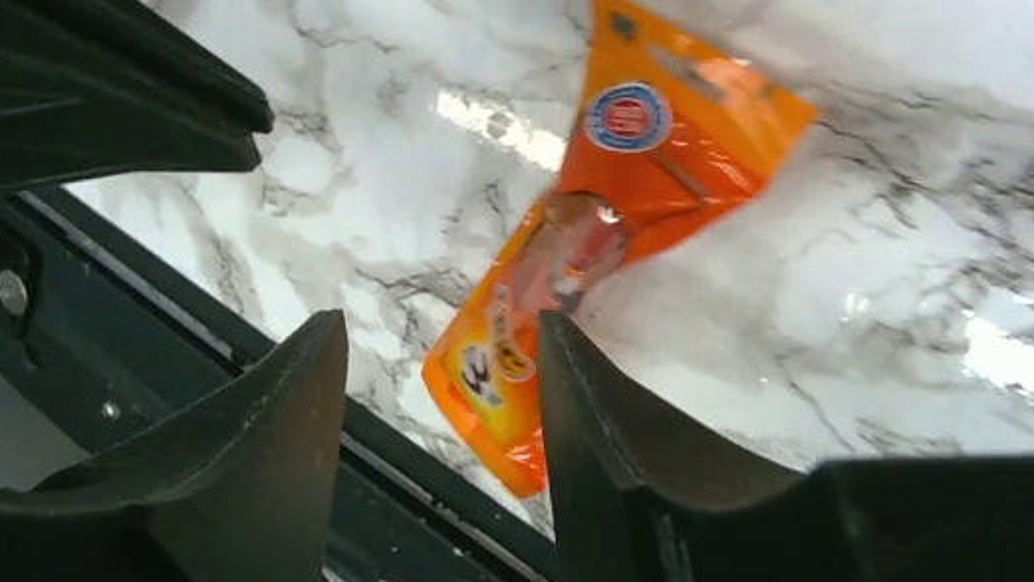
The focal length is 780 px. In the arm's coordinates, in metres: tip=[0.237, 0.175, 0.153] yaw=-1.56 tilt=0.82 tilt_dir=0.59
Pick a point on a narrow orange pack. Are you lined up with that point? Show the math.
Narrow orange pack: pixel (685, 132)
Where the gripper would land if it went straight down: (633, 224)
Error right in the picture ≈ 0.013 m
Error up in the picture ≈ 0.029 m
Picture right, in the arm's axes = (cos(yaw), sin(yaw)) = (cos(-1.56), sin(-1.56)) = (0.011, -1.000)
Picture up, in the arm's axes = (-sin(yaw), cos(yaw)) = (1.000, 0.011)
Move = error right · picture right + error up · picture up = 0.013 · (0.011, -1.000) + 0.029 · (1.000, 0.011) = (0.029, -0.013) m
Target = tip + move = (0.237, 0.175) + (0.029, -0.013) = (0.266, 0.162) m
Distance to move = √(0.029² + (-0.013)²) = 0.032 m
Lined up (within 0.02 m)? 0.032 ≥ 0.02, so no
